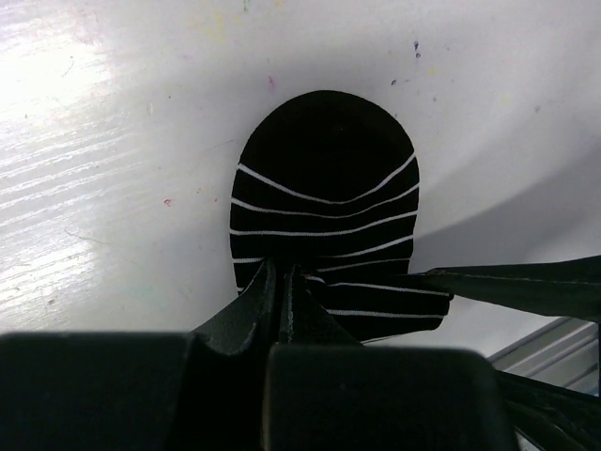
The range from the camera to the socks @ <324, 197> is 15.3cm.
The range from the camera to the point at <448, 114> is 16.2cm.
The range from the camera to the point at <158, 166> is 13.2cm.
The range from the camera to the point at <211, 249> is 14.8cm.
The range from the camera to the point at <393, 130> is 15.4cm.
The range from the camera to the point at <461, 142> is 16.9cm.
